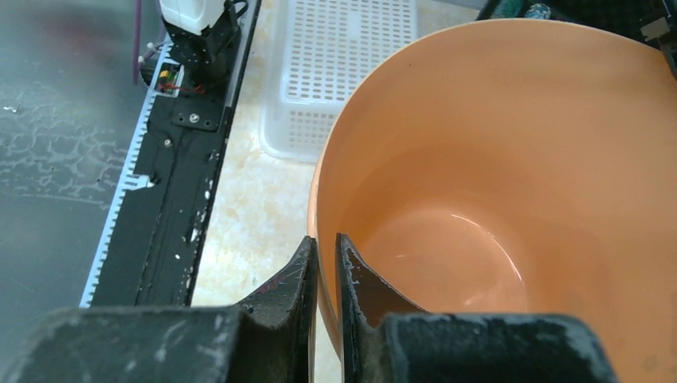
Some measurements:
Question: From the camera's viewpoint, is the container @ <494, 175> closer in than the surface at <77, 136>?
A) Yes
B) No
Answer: A)

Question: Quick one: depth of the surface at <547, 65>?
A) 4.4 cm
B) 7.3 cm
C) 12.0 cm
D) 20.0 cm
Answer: D)

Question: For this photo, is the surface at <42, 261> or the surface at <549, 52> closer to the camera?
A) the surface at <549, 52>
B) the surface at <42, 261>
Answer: A)

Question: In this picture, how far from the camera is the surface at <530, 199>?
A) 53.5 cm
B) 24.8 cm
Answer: B)

